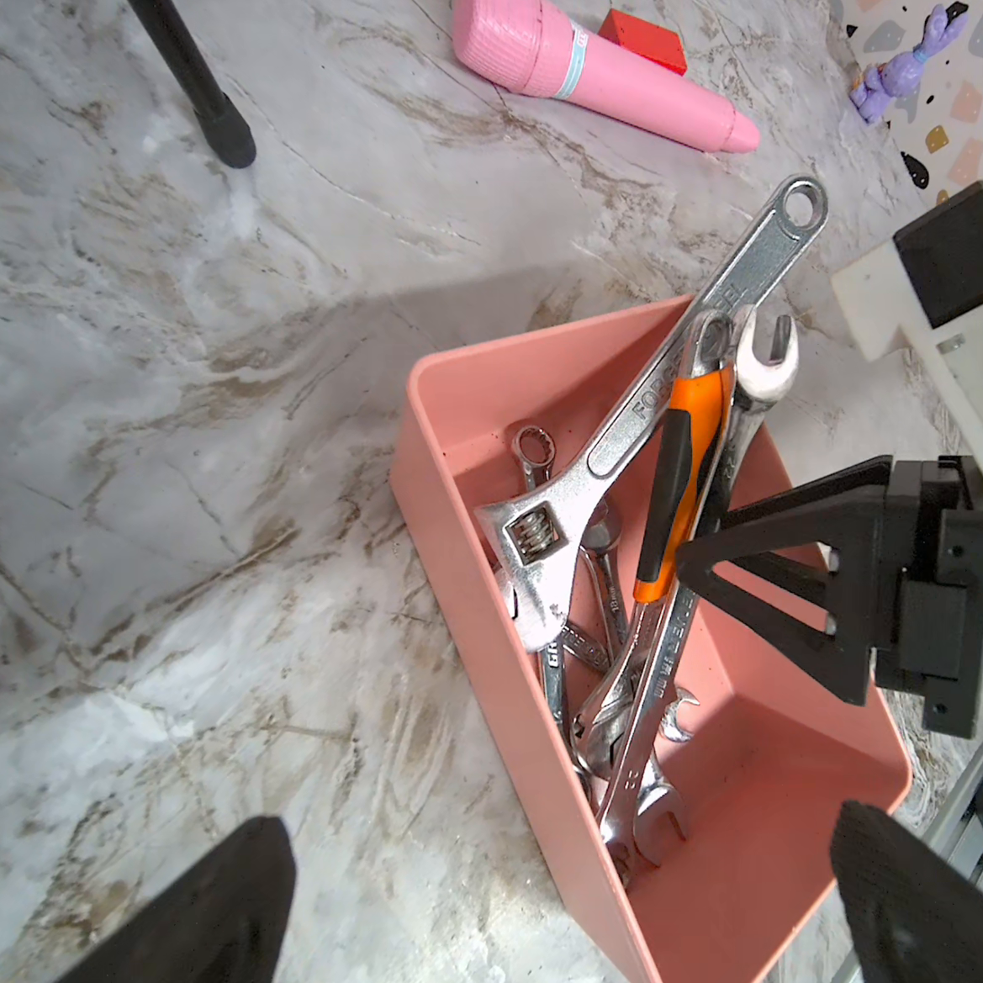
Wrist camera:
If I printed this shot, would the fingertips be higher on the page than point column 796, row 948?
yes
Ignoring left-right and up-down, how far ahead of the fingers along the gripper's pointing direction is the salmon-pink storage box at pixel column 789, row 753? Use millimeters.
~152 millimeters
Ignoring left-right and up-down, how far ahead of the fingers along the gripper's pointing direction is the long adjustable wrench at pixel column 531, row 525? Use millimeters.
~156 millimeters
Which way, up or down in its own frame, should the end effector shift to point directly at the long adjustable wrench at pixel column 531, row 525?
down
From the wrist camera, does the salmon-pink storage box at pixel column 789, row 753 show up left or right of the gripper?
right
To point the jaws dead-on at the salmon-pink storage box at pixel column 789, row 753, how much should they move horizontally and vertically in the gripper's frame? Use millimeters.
right: 119 millimeters / down: 153 millimeters
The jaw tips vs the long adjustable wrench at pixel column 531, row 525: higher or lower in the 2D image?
lower
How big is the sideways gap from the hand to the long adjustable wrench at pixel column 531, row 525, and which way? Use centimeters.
left: 1.5 centimeters
